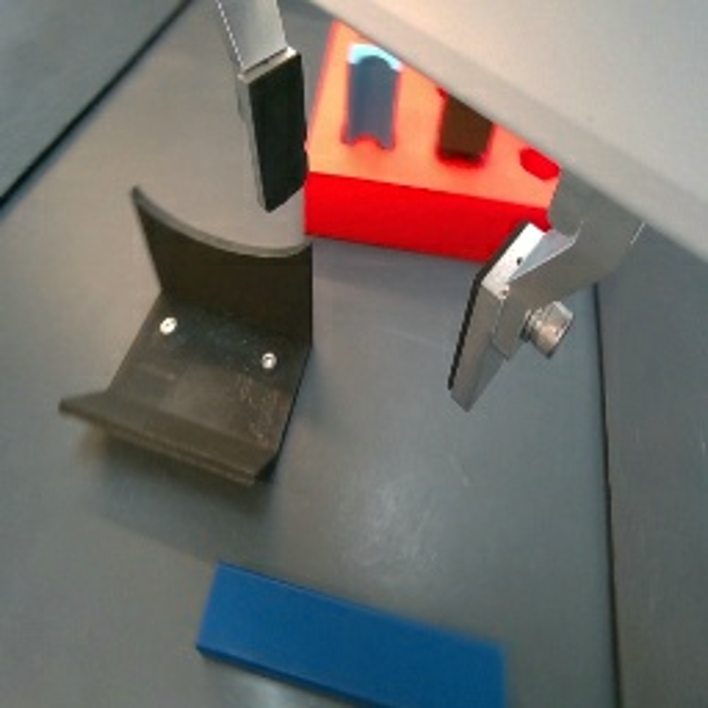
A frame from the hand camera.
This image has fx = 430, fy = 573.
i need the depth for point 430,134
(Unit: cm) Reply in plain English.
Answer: From where the picture was taken, point 430,134 is about 35.8 centimeters away.
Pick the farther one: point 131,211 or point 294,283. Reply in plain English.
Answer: Comparing point 294,283 and point 131,211, the more distant object is point 131,211.
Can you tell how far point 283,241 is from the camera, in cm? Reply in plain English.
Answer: Point 283,241 appears at a camera distance of 36.3 centimeters.
